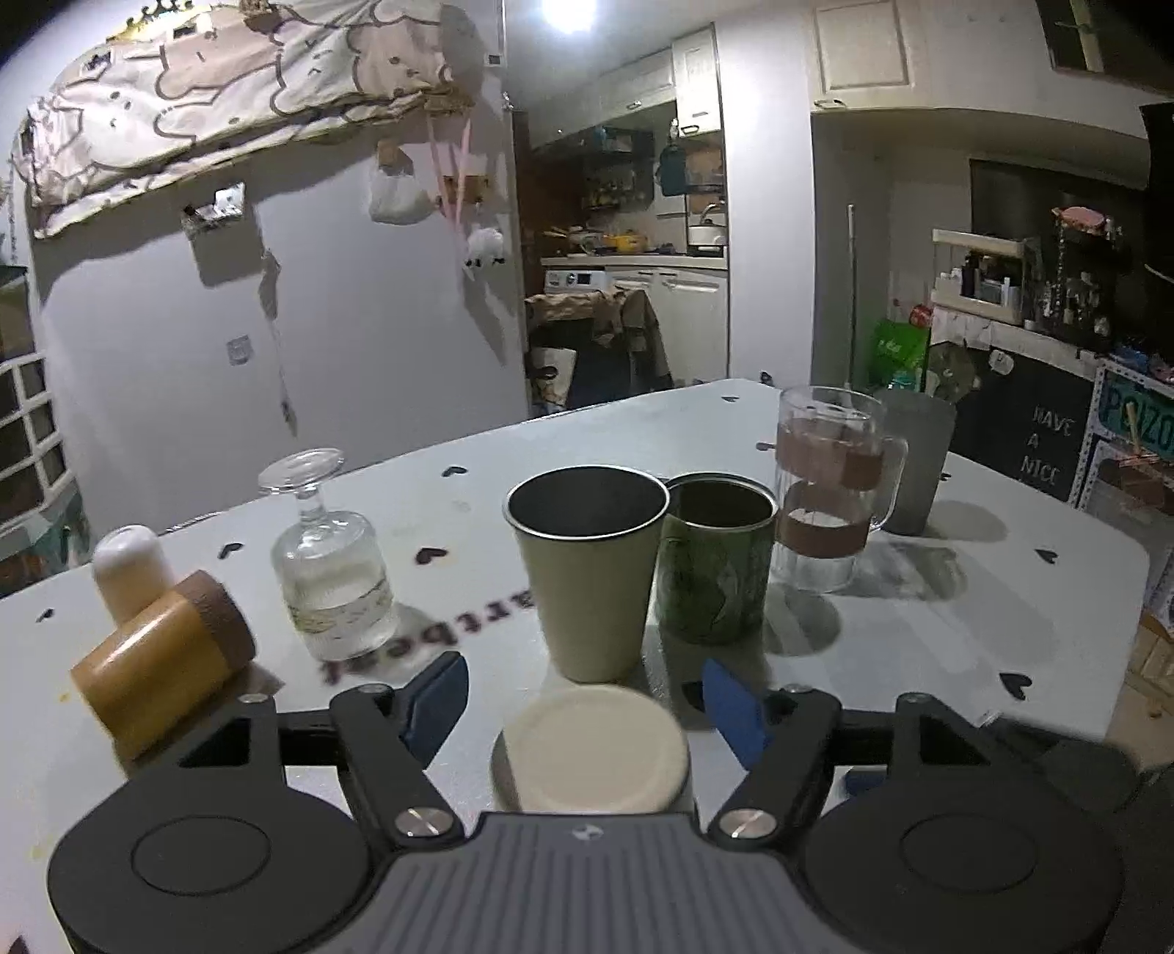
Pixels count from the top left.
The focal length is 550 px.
Along whichever side is longest, how long is the beige cup seen at [601, 607]?
=> 0.114 m
Could you tell me the width of the beige cup seen at [601, 607]?
=> 0.065 m
Give an estimate of the distance between the beige cup seen at [601, 607] and the green can seen at [706, 584].
=> 0.070 m
Please report the distance between the lens and the beige cup seen at [601, 607].
=> 0.268 m
Give me the range from the camera to the green can.
=> 0.302 m
